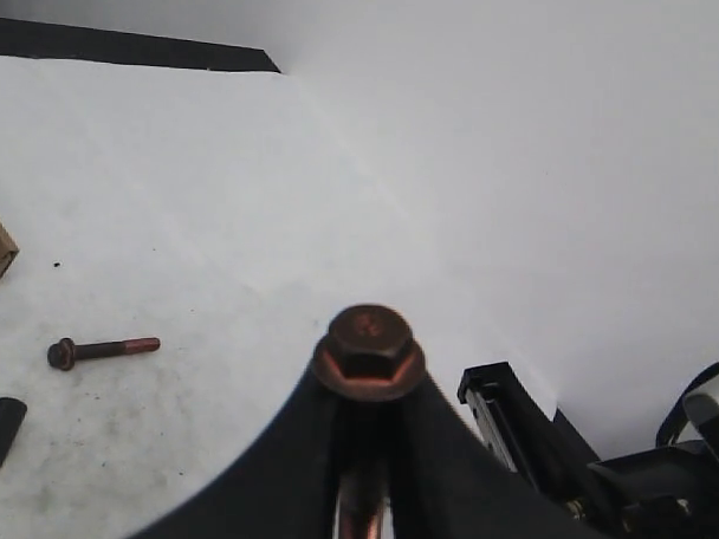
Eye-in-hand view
Which is closer to the camera if you compare pixel (615,358) and the copper bolt at (368,348)?
=> Should be the copper bolt at (368,348).
Say how far the copper bolt at (368,348) is from pixel (164,468). A rough figure will do.
=> Looks like 33 cm.
Is it pixel (205,160) or pixel (434,70) that's farther from the camera?
=> Pixel (434,70) is the more distant one.
Find which of pixel (162,526) and pixel (10,77) lies farther from the camera.
=> My answer is pixel (10,77).
From this vantage point, how far off is pixel (407,53)? A rough figure will do.
=> The depth is 75 cm.
